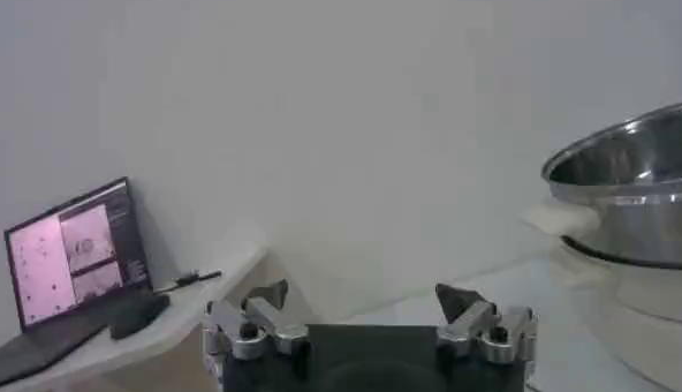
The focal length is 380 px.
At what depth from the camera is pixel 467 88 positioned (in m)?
0.688

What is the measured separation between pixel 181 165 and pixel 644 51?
88.2 centimetres

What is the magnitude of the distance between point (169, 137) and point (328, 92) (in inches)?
14.12

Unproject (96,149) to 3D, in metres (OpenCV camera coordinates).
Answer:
(-0.547, -0.104, 0.848)

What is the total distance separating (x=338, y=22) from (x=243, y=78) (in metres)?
0.217

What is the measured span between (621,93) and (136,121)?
93.6 cm

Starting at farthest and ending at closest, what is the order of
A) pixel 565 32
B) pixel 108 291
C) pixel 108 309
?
pixel 108 291, pixel 108 309, pixel 565 32

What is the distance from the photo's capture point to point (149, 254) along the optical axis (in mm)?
865

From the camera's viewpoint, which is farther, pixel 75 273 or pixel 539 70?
pixel 75 273

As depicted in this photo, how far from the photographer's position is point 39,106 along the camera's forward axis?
85.6cm

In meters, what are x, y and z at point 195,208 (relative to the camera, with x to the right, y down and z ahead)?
(-0.317, 0.026, 0.830)

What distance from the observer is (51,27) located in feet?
2.689

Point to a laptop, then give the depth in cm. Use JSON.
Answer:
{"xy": [72, 254], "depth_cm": 85.5}

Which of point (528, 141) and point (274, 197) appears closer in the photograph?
point (528, 141)

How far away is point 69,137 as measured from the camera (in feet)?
2.809

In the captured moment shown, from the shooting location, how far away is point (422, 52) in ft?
2.266

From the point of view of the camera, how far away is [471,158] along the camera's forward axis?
709mm

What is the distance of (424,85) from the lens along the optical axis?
70.0 centimetres
